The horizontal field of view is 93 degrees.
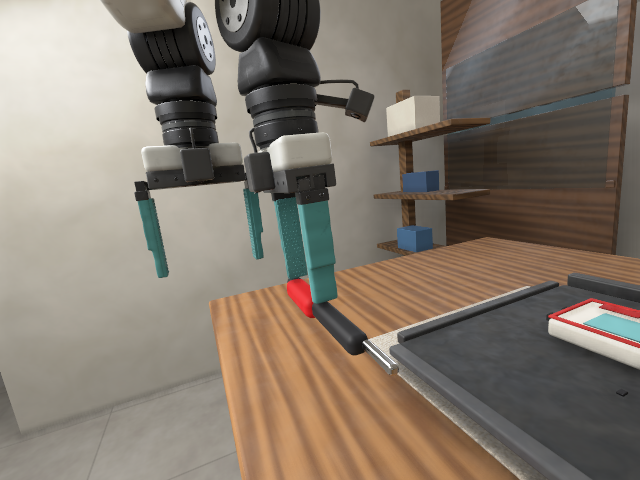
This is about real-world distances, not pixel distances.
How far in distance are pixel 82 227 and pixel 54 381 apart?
0.81 metres

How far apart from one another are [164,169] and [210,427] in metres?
1.54

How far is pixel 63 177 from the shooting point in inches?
58.22

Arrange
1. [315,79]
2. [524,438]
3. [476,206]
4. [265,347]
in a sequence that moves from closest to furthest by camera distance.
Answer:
[315,79], [524,438], [265,347], [476,206]

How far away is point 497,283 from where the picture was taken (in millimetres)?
929

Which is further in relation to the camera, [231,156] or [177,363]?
[177,363]

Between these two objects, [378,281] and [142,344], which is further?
[142,344]

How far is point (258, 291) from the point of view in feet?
3.55

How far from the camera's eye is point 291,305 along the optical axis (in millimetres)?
926

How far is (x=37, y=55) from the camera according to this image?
138.3 centimetres

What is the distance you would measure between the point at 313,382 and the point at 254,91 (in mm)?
490

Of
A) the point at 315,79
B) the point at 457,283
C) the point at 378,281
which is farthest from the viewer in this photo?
the point at 378,281

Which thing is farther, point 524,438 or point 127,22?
point 524,438

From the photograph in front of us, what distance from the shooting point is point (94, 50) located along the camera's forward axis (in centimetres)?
146.0

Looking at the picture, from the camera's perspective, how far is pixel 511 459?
0.37 metres

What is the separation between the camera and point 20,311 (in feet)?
4.87

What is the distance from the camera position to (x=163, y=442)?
4.645 feet

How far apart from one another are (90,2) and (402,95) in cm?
165.0

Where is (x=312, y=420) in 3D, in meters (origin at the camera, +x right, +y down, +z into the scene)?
(-0.012, 0.279, 0.472)

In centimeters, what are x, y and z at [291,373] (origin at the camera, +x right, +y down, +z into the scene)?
(-5.5, 26.0, 59.4)

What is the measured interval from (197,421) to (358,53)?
2.33 meters

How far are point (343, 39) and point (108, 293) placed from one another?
203.1 centimetres

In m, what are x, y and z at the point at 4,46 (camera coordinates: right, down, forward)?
(-1.381, -0.847, 1.337)
